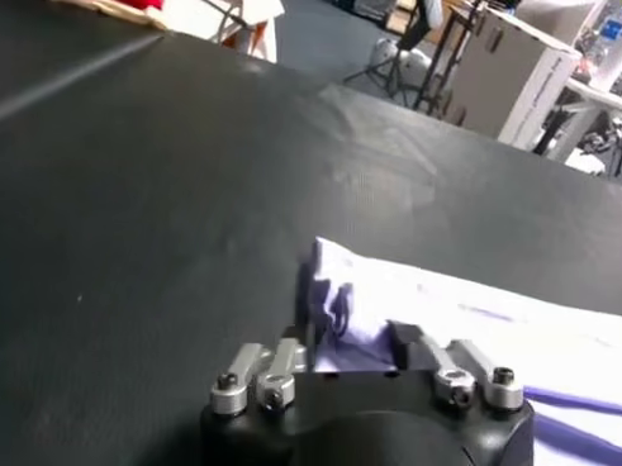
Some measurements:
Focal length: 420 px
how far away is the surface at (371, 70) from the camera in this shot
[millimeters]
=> 3491 millimeters
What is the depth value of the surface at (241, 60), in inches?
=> 21.6 inches
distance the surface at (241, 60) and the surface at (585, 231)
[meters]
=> 0.466 meters
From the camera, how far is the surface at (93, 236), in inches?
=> 9.9 inches
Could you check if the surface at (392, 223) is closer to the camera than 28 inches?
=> Yes
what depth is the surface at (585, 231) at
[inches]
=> 17.3 inches
